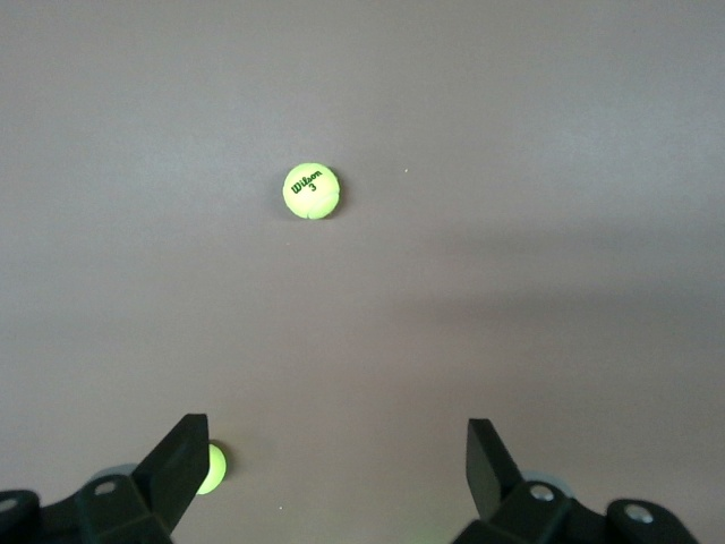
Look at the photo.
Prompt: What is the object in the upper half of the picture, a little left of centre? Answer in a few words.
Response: A Wilson tennis ball

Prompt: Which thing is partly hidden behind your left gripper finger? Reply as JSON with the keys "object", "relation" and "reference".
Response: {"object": "yellow-green ball", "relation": "partly behind", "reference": "left gripper finger"}

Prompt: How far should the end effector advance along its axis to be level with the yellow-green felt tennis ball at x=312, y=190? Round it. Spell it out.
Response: Thirty-six centimetres.

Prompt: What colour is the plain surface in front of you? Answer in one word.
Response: Grey

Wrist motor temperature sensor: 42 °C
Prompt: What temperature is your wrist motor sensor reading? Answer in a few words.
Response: 42 °C

